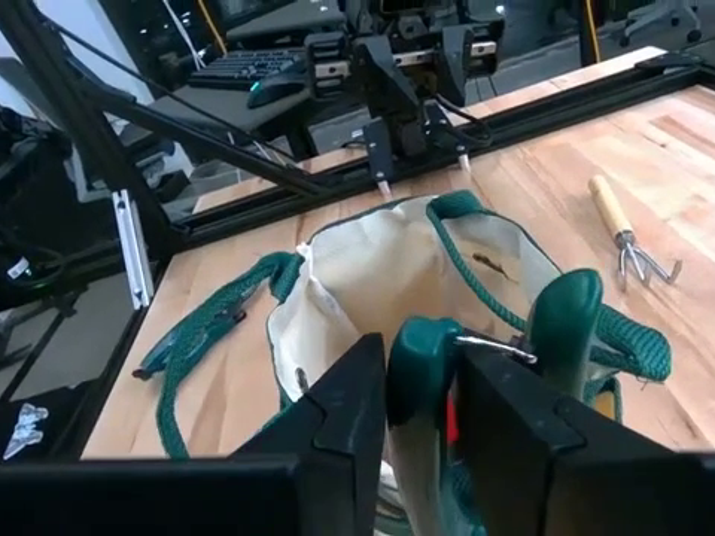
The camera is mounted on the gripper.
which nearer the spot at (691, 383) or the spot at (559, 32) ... spot at (691, 383)
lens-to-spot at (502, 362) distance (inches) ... 3
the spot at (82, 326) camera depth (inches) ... 98
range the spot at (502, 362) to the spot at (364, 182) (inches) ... 22
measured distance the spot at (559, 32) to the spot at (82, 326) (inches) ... 149
